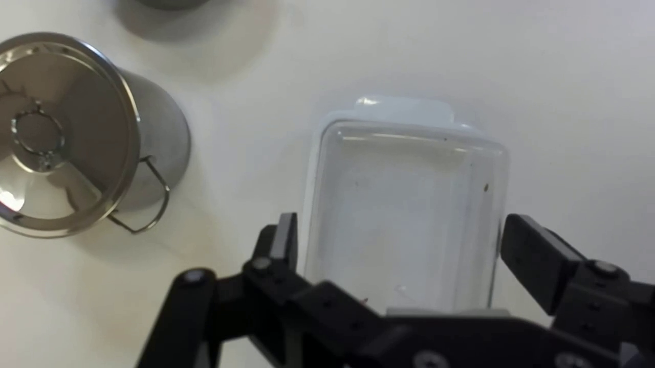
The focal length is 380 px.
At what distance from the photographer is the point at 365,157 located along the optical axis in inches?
9.41

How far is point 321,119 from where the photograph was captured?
247 mm

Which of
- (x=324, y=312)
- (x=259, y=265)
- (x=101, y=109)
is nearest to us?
(x=324, y=312)

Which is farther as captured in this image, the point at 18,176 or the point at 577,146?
the point at 577,146

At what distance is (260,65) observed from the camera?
0.826 feet

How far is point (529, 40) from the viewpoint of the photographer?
0.24m

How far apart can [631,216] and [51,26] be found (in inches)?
16.00

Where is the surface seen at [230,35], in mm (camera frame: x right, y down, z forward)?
(-67, -101, 253)

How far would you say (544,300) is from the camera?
133 millimetres

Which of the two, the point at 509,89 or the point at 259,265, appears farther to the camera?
the point at 509,89

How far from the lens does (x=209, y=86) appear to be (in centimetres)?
25.5

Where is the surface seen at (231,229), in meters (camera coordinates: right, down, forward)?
(-0.068, 0.031, 0.258)

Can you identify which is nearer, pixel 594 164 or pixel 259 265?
pixel 259 265

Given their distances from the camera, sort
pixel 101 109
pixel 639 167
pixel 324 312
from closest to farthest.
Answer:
1. pixel 324 312
2. pixel 101 109
3. pixel 639 167

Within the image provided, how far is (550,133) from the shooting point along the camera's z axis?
0.779 feet

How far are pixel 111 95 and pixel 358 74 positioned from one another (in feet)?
0.47

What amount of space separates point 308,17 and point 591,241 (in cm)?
23.2

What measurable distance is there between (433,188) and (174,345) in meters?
0.19

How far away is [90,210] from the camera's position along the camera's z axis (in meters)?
0.19

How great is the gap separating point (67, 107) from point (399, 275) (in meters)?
0.21

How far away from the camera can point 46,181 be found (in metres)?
0.19

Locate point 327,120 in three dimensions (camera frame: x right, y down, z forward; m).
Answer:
(-0.002, -0.042, 0.243)

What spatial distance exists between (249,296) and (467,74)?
20.0 centimetres
